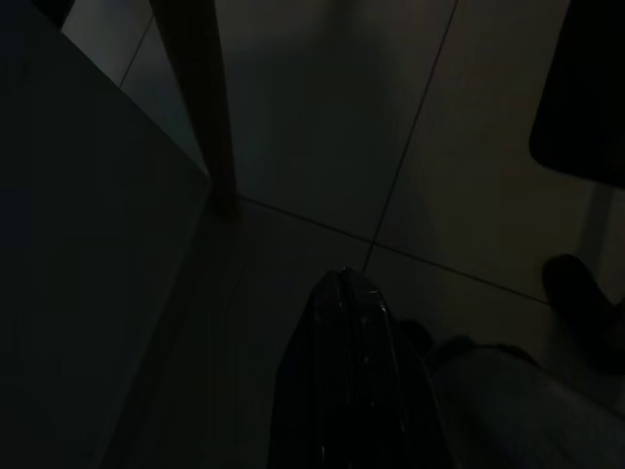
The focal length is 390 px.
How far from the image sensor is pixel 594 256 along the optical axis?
635 millimetres

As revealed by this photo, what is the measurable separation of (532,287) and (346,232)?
31.9 centimetres

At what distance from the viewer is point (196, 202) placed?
25.68 inches

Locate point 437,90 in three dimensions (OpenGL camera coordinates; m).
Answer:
(0.228, 0.267, -0.713)

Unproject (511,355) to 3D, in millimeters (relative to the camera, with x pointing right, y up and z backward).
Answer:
(113, -68, -221)

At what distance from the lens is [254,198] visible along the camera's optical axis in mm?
697

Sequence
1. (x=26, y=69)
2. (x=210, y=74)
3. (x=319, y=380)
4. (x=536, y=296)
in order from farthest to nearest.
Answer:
1. (x=536, y=296)
2. (x=210, y=74)
3. (x=26, y=69)
4. (x=319, y=380)

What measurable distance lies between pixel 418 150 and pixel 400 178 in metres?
0.060

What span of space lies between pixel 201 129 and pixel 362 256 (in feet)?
1.108

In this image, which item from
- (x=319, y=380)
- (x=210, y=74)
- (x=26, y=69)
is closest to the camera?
(x=319, y=380)

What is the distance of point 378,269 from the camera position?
665 millimetres

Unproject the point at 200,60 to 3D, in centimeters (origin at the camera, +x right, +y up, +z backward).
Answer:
(-11.2, 17.4, -38.4)

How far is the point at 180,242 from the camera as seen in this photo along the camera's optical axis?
25.12 inches

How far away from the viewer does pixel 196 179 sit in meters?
0.631

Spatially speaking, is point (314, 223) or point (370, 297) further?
point (314, 223)

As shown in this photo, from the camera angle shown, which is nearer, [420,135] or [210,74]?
[210,74]

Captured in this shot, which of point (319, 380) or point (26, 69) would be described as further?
point (26, 69)

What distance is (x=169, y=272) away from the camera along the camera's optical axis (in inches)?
24.97

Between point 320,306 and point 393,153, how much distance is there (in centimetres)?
64.5

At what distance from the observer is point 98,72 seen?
0.373m

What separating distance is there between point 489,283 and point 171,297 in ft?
1.764

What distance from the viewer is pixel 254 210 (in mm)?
706

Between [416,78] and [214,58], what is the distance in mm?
452
